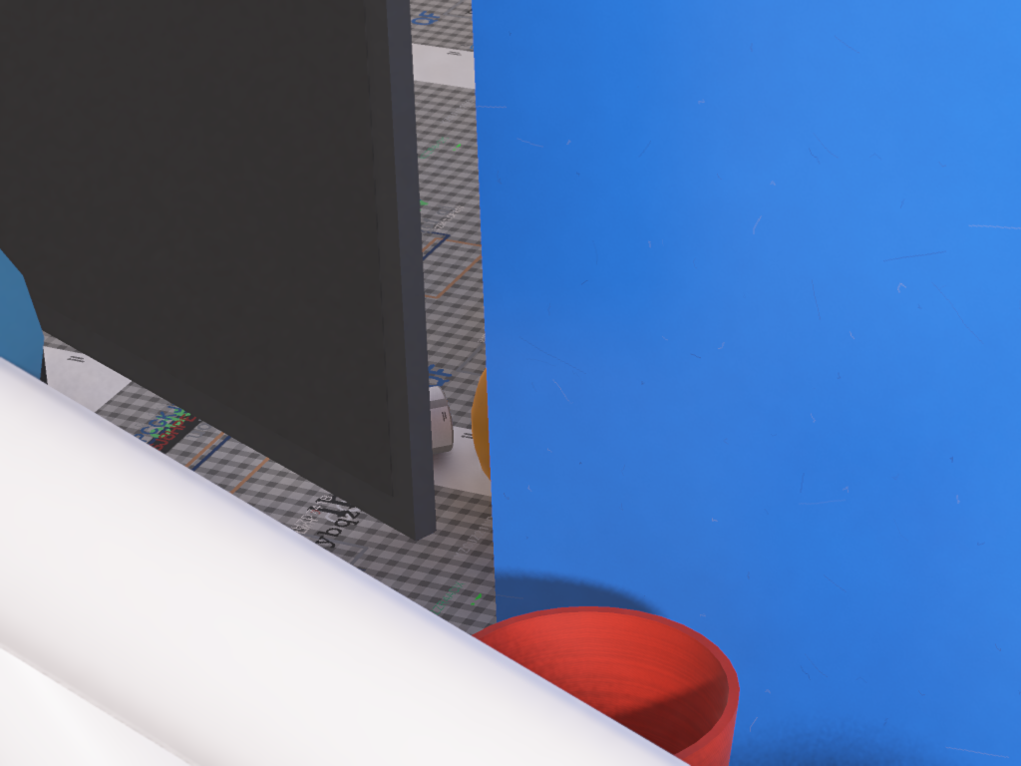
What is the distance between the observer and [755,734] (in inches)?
36.53

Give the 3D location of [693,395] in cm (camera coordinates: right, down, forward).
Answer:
(5.4, 0.4, 88.6)

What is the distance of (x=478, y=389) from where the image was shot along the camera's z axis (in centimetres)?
111.0

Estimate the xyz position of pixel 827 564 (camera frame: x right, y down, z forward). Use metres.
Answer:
(0.093, 0.053, 0.884)

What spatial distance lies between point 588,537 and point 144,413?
33.0 cm

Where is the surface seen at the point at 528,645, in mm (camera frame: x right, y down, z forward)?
(5, 77, 877)

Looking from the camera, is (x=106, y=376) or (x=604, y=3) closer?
(x=604, y=3)

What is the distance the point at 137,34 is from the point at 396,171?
0.118 m

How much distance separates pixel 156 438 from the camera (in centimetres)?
119.4

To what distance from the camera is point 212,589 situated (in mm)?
593

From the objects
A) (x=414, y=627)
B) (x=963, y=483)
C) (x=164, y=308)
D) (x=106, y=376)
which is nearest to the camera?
(x=414, y=627)

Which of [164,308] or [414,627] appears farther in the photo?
[164,308]

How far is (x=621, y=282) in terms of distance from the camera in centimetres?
88.4

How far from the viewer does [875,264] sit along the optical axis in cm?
83.0

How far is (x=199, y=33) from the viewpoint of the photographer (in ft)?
2.819

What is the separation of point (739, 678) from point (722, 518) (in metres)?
0.056

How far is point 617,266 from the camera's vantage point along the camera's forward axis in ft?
2.894

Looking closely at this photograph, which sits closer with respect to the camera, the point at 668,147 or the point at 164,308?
the point at 668,147

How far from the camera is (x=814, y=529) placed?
0.881 metres

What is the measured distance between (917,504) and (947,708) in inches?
2.63

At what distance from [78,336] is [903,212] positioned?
0.968 ft

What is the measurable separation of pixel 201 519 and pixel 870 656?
33.7 cm

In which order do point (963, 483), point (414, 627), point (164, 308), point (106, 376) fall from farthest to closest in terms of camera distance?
point (106, 376) > point (164, 308) > point (963, 483) > point (414, 627)
